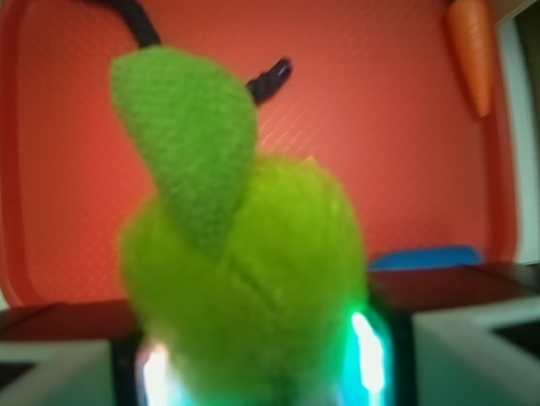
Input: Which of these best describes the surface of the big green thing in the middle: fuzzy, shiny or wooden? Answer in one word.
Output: Fuzzy
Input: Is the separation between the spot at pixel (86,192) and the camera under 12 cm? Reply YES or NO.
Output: NO
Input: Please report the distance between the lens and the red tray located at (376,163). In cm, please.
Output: 25.6
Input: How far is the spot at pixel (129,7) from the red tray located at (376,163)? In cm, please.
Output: 23.3
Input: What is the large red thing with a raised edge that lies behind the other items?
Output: It is a red tray.
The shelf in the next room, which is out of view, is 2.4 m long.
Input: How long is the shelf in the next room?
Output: 2.4 m long
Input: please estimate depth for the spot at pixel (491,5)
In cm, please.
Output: 25.8
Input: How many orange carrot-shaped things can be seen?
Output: There is one orange carrot-shaped thing.
